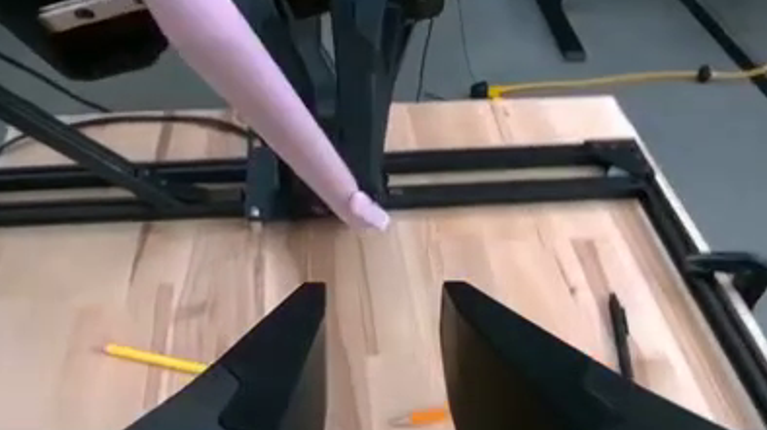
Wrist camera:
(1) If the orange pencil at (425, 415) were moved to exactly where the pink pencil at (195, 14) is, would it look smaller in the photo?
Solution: No.
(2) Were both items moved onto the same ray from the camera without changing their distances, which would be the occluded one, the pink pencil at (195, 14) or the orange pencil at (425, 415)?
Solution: The orange pencil.
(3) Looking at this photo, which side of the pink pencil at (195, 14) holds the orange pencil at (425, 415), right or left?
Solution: Right.
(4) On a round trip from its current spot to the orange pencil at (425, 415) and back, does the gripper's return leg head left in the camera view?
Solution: Yes.
